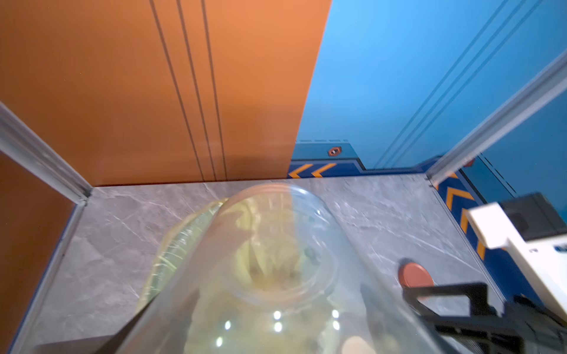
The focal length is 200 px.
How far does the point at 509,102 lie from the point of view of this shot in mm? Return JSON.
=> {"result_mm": 540}
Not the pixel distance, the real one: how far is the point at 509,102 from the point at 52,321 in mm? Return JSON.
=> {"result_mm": 1197}
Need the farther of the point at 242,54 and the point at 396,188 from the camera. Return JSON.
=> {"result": "point at 396,188"}
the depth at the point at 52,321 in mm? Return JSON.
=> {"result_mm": 405}
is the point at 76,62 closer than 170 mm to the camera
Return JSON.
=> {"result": false}
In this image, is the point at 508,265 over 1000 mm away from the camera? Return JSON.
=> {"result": false}
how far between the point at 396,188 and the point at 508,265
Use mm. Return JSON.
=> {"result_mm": 351}
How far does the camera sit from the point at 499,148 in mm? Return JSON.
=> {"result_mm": 596}
